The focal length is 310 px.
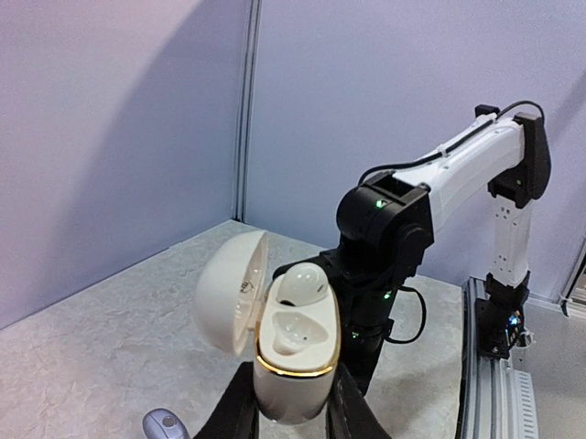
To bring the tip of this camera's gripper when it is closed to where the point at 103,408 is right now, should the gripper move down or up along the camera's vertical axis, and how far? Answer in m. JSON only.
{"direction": "down", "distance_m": 0.205}

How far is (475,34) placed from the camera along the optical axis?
566 mm

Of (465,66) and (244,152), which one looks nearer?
(465,66)

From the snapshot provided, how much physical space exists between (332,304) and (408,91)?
2.447 feet

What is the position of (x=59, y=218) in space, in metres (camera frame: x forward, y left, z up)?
(0.479, 0.438, -0.006)

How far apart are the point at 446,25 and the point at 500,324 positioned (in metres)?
0.683

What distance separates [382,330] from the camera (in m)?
0.306

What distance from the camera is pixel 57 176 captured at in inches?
18.07

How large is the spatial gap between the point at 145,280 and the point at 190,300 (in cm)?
12.5

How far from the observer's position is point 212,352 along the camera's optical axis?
44.9 centimetres

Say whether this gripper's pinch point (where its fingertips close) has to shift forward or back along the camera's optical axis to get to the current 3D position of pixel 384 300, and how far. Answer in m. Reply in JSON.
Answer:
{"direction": "forward", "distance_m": 0.186}

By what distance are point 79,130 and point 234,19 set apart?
54.4 cm

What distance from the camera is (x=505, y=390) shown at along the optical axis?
374 mm

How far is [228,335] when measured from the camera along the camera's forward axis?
7.6 cm

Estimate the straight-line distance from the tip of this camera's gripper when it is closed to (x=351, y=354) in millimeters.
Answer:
249

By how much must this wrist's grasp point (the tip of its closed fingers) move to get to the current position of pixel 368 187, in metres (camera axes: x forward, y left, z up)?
(0.199, -0.075, 0.079)

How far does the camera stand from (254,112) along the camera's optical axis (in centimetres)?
91.5

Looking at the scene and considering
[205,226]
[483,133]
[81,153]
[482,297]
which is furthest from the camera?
[205,226]

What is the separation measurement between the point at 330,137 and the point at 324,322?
791 mm

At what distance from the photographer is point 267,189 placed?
0.965 m

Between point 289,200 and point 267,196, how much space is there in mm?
79

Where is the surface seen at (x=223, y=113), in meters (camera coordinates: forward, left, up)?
(0.850, 0.191, 0.290)

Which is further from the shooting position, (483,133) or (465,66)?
(465,66)

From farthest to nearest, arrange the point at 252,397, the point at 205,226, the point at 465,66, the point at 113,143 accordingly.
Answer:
the point at 205,226 > the point at 465,66 > the point at 113,143 > the point at 252,397

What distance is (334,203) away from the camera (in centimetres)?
87.0

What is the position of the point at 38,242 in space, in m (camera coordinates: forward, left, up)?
(0.447, 0.466, -0.052)
